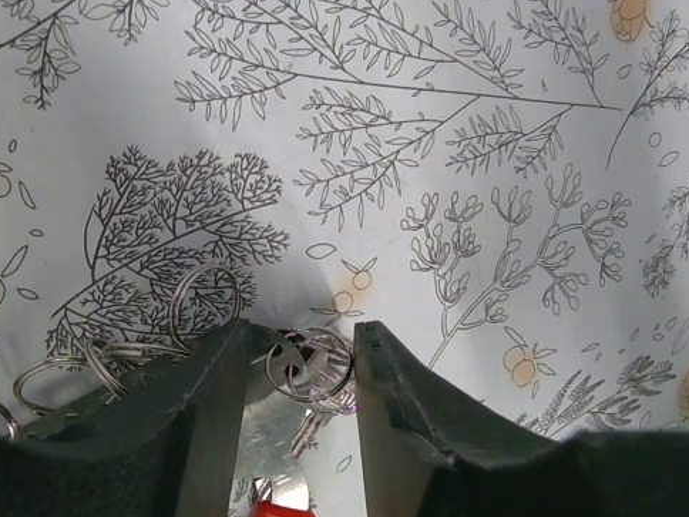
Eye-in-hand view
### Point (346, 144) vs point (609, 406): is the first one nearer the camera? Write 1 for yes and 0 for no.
1

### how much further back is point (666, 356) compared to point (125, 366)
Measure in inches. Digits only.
3.8

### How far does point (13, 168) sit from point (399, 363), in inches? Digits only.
3.9

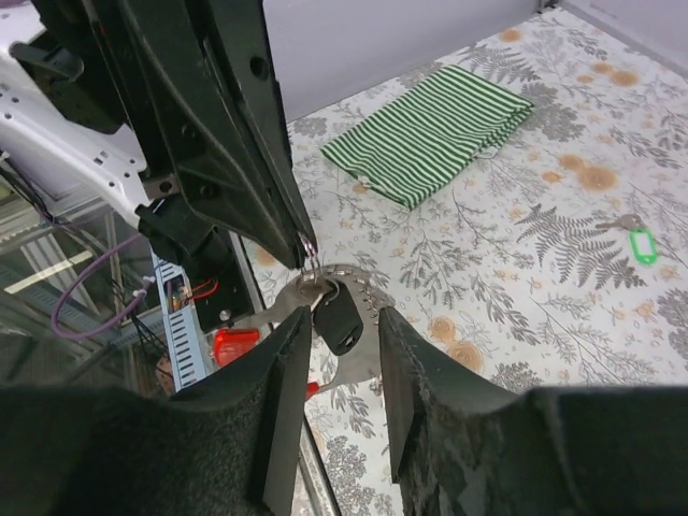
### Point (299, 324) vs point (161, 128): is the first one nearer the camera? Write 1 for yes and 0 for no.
1

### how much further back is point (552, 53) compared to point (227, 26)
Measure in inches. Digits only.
21.6

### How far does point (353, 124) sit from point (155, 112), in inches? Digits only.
21.9

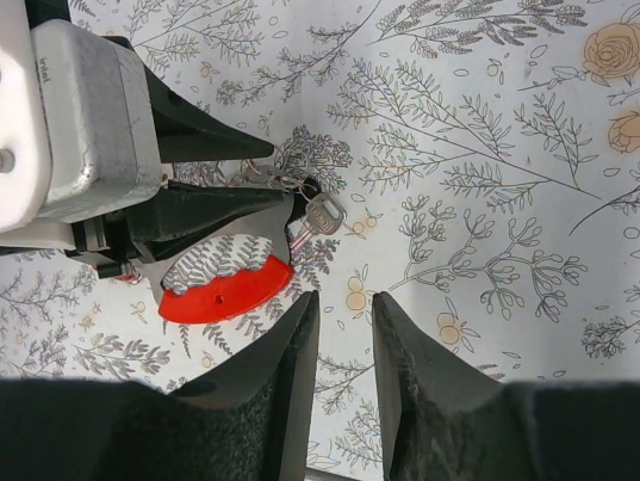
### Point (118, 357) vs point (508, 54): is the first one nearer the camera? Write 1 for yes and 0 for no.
0

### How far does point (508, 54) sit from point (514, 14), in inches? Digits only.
0.8

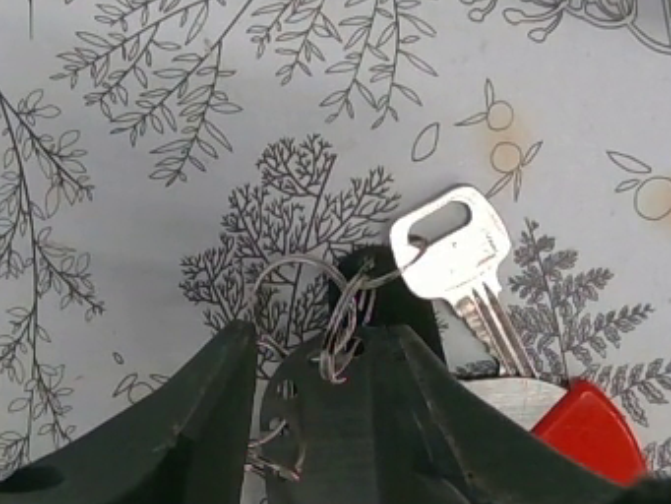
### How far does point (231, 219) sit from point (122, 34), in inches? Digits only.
1.9

